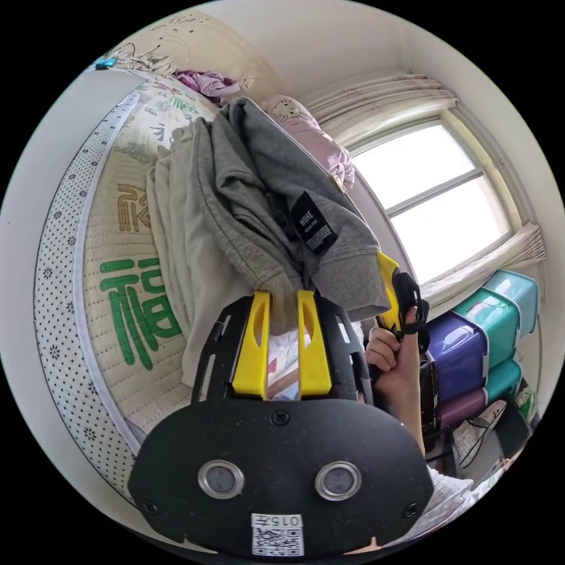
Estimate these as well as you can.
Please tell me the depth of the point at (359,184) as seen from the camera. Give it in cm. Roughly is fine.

114 cm

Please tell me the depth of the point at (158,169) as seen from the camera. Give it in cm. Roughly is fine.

16 cm

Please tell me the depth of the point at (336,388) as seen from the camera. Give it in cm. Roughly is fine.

6 cm

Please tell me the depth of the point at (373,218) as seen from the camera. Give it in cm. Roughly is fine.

115 cm

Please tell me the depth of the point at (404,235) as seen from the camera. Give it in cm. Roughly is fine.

126 cm

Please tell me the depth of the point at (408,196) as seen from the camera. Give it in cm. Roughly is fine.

117 cm

